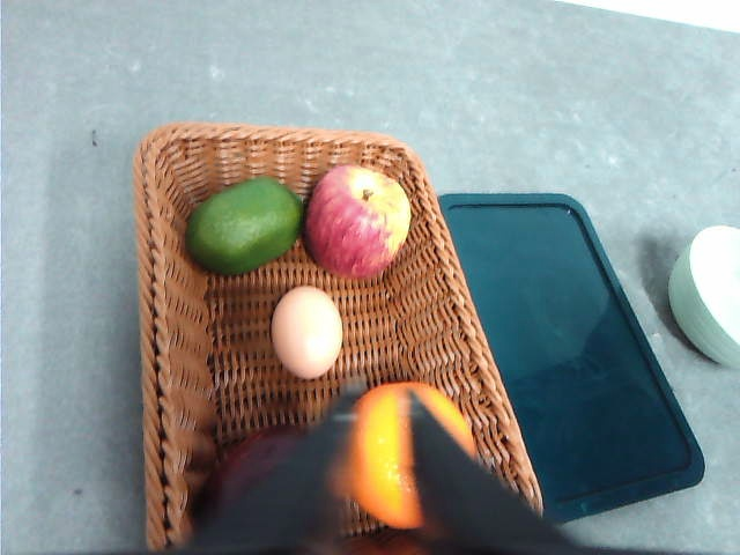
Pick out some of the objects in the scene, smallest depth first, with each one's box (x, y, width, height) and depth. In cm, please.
brown egg: [272, 286, 70, 93]; 31.8 cm
brown wicker basket: [133, 123, 408, 426]; 32.4 cm
green avocado: [186, 176, 117, 99]; 32.4 cm
red apple: [305, 165, 105, 113]; 33.2 cm
dark teal tray: [441, 194, 263, 327]; 40.1 cm
light green bowl: [668, 225, 72, 143]; 52.1 cm

